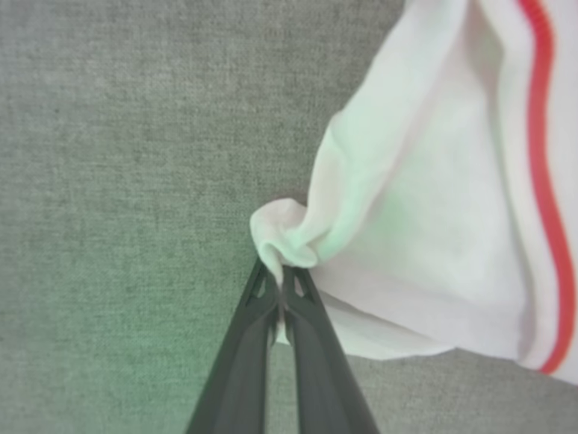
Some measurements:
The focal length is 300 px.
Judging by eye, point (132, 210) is 0.086 m from the camera.
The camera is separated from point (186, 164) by 0.086 m.
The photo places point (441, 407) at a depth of 0.116 m.
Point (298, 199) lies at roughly 0.092 m from the camera.
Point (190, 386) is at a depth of 0.100 m.
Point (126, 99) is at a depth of 0.082 m.
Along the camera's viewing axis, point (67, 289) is 0.089 m out.
